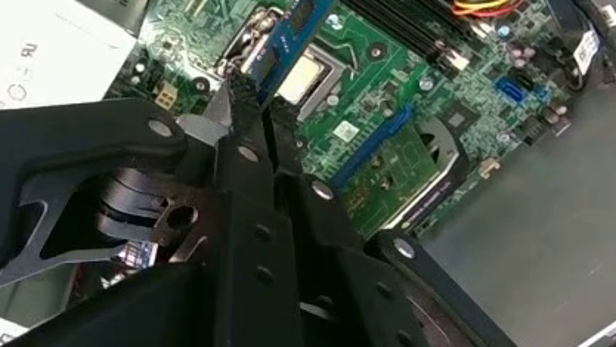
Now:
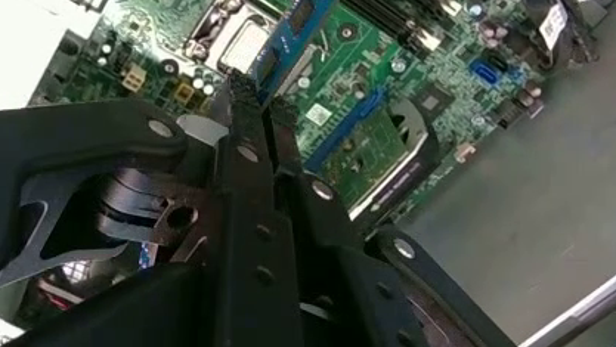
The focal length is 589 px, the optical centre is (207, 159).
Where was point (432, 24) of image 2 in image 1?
[460, 44]
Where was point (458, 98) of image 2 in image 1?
[484, 115]
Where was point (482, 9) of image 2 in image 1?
[510, 30]
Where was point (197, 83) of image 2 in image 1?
hidden
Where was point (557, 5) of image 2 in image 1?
[590, 31]
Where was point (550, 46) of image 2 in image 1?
[583, 70]
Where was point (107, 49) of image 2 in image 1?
[140, 68]
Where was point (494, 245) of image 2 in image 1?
[520, 261]
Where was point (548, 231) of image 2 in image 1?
[576, 248]
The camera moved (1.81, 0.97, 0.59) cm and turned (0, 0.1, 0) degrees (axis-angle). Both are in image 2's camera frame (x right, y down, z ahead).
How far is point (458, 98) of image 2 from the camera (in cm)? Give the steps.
Same point in image 1: (484, 115)
Lens distortion: small
Without the rotation = (484, 115) rotated by (0, -0.1, 0) degrees = (483, 115)
Shift in x = 483 - 458 = 25 px
Pixels from centre = 483 - 207 = 276 px
Depth = (focal length * move right - pixels from centre * move ahead) / shift = (589 * 1.81 - 276 * 0.59) / 25 = (1066.09 - 162.84) / 25 = 903.25 / 25 = 36.1 cm
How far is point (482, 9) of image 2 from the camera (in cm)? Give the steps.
Same point in image 1: (510, 30)
Lens distortion: small
Without the rotation = (510, 30) rotated by (0, -0.1, 0) degrees = (509, 30)
Shift in x = 509 - 482 = 27 px
Pixels from centre = 509 - 207 = 302 px
Depth = (focal length * move right - pixels from centre * move ahead) / shift = (589 * 1.81 - 302 * 0.59) / 27 = (1066.09 - 178.18) / 27 = 887.91 / 27 = 32.9 cm
